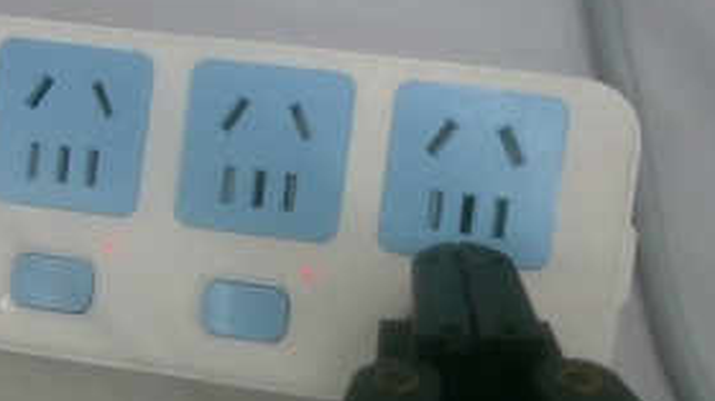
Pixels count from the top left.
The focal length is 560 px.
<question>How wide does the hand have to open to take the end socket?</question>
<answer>35 mm</answer>
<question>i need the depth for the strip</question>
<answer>109 mm</answer>
